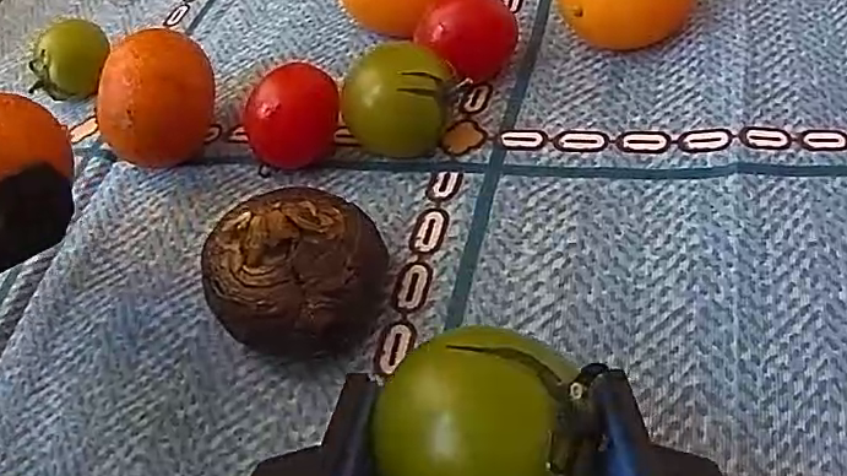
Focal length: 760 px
[request] Which side edge of the image does the green fruit near (482,441) fail to be nearer to than the dark brown fruit near (292,269), left or right?
[reply] left
[request] If a fog effect that thickens with distance were added to this image, which of the dark brown fruit near (292,269) or the green fruit near (482,441) would look more washed out?
[reply] the dark brown fruit
[request] Consider two claims. First: the green fruit near (482,441) is farther from the lens than the dark brown fruit near (292,269). Second: the dark brown fruit near (292,269) is farther from the lens than the green fruit near (482,441). Which one is wrong, the first claim or the second claim?
[reply] the first claim
[request] Starting your eye at the dark brown fruit near (292,269) in the image and moving it to the green fruit near (482,441), does your gaze move right or left?
[reply] right
[request] With scissors working up from the picture's bottom, which of the dark brown fruit near (292,269) or the green fruit near (482,441) do they reach first?
[reply] the green fruit
